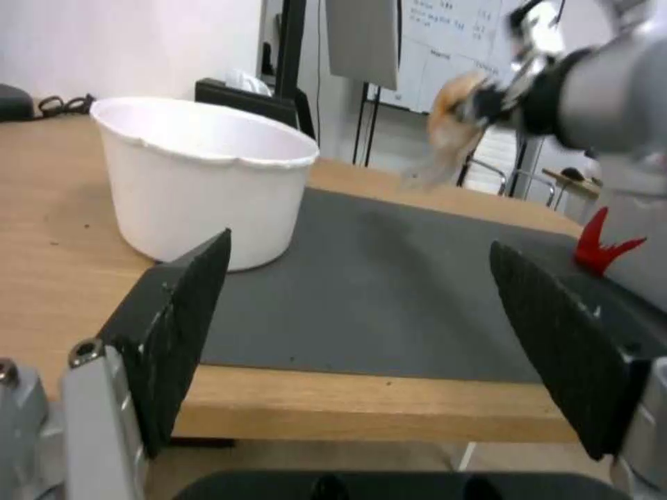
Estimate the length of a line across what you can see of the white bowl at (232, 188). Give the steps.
True size ≈ 17.9 cm
Endpoints: (108, 171), (302, 199)
Size in pixels = √((302 − 108)² + (199 − 171)²) = 196 px
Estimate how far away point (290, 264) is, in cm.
37.6
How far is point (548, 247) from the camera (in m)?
0.644
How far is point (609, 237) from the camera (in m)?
0.531
